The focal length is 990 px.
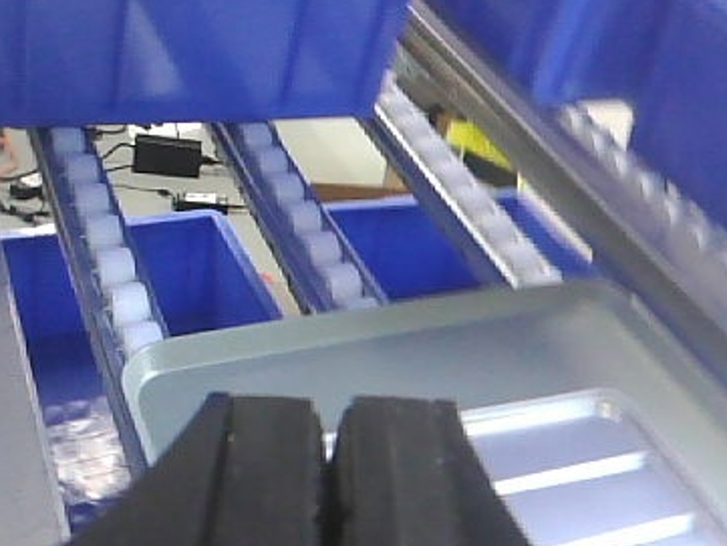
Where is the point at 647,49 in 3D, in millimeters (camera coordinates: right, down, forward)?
(243, -193, 868)

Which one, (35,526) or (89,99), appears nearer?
(35,526)

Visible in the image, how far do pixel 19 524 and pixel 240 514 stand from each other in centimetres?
36.6

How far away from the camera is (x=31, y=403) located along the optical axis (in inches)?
19.01

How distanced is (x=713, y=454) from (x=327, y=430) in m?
0.230

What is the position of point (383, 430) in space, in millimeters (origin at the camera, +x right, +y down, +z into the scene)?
(2, 17, 109)

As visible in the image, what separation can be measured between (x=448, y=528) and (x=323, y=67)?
72.2cm

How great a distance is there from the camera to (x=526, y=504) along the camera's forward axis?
20.41 inches

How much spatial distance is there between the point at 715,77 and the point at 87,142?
0.486 metres

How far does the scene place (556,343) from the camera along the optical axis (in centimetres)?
64.8

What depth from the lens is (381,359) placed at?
591 millimetres

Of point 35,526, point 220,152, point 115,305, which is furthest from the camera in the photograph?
point 220,152

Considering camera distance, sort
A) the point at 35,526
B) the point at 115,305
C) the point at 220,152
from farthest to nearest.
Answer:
the point at 220,152
the point at 115,305
the point at 35,526

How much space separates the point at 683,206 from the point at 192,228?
2.904 ft

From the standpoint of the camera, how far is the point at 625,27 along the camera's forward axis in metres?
0.855

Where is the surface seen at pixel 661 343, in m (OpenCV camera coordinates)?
(0.194, 0.046, 0.663)

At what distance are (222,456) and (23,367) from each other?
430 mm

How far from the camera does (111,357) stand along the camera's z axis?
0.560 metres

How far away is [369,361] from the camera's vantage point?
0.587 meters

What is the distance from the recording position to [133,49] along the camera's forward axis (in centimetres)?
69.6

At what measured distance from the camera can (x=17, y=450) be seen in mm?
457
